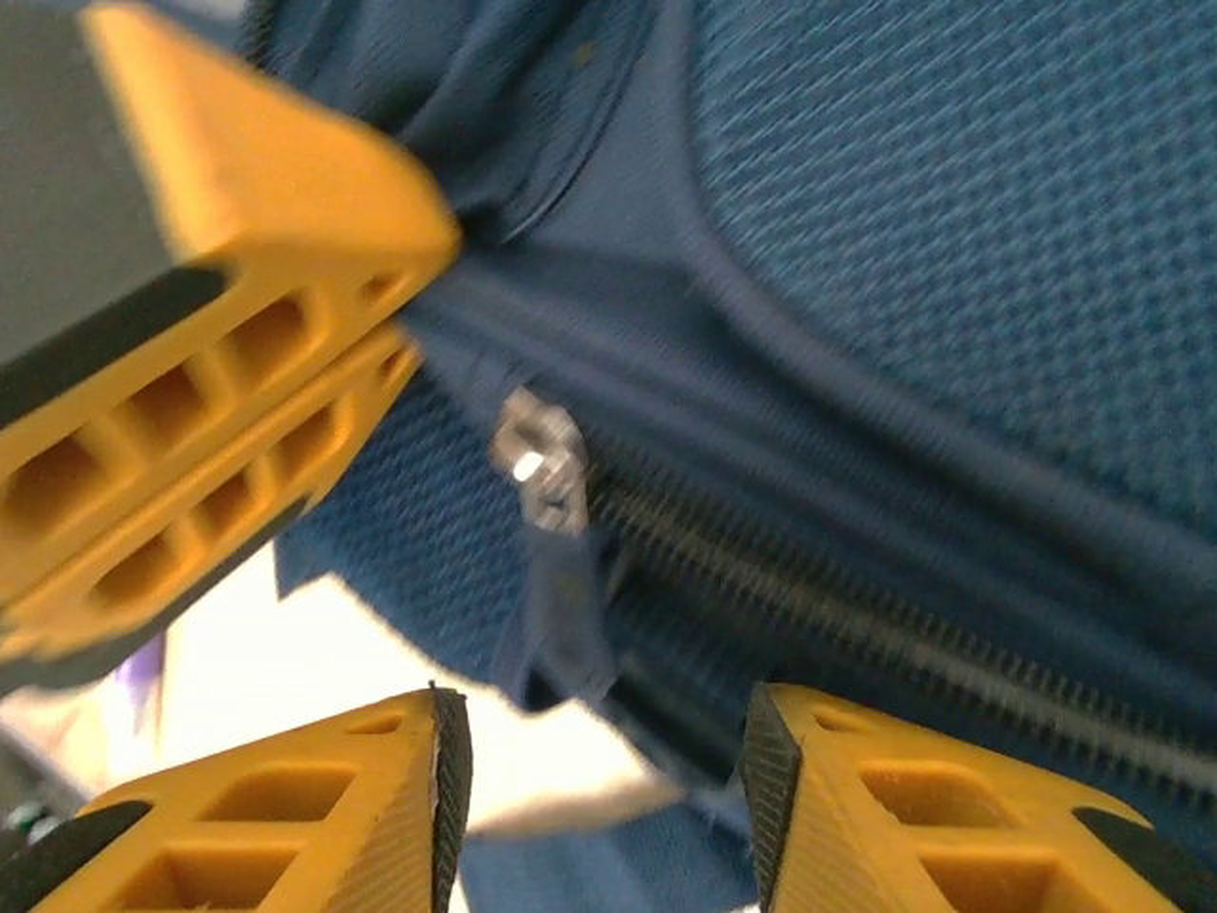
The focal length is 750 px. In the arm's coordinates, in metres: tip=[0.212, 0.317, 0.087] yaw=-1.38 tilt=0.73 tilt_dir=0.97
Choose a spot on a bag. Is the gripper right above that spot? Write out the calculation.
Bag: at (822, 322)
Going straight down, the gripper lands at: (619, 717)
Error right in the image ≈ 0.025 m
Error up in the image ≈ 0.048 m
Image right, in the arm's axes = (cos(yaw), sin(yaw)) = (cos(-1.38), sin(-1.38)) = (0.190, -0.982)
Image up, in the arm's axes = (-sin(yaw), cos(yaw)) = (0.982, 0.190)
Move = error right × image right + error up × image up = 0.025 × (0.190, -0.982) + 0.048 × (0.982, 0.190) = (0.052, -0.015) m
Target = tip + move = (0.212, 0.317) + (0.052, -0.015) = (0.264, 0.302) m
Length of the move = √(0.052² + (-0.015)²) = 0.054 m
Lined up (within 0.02 m)? 0.054 ≥ 0.02, so no
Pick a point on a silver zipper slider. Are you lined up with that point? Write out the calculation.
Silver zipper slider: at (539, 447)
Going straight down, the gripper lands at: (619, 717)
Error right in the image ≈ -0.006 m
Error up in the image ≈ 0.034 m
Image right, in the arm's axes = (cos(yaw), sin(yaw)) = (cos(-1.38), sin(-1.38)) = (0.190, -0.982)
Image up, in the arm's axes = (-sin(yaw), cos(yaw)) = (0.982, 0.190)
Move = error right × image right + error up × image up = -0.006 × (0.190, -0.982) + 0.034 × (0.982, 0.190) = (0.032, 0.012) m
Target = tip + move = (0.212, 0.317) + (0.032, 0.012) = (0.244, 0.329) m
Length of the move = √(0.032² + 0.012²) = 0.034 m
Lined up (within 0.02 m)? 0.034 ≥ 0.02, so no
